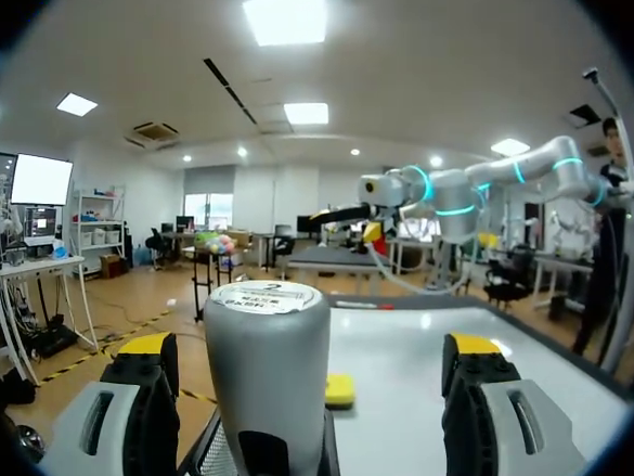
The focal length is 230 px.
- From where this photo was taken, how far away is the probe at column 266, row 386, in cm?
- Maybe 6.3 centimeters.
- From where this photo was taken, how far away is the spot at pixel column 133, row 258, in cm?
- Maybe 378.5 centimeters.
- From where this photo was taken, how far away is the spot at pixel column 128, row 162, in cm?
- Maybe 342.7 centimeters.
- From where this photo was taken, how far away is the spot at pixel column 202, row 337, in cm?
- Maybe 170.7 centimeters.
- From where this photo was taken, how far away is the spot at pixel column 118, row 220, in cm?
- Maybe 333.4 centimeters.
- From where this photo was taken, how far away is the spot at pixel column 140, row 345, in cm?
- Maybe 6.6 centimeters.
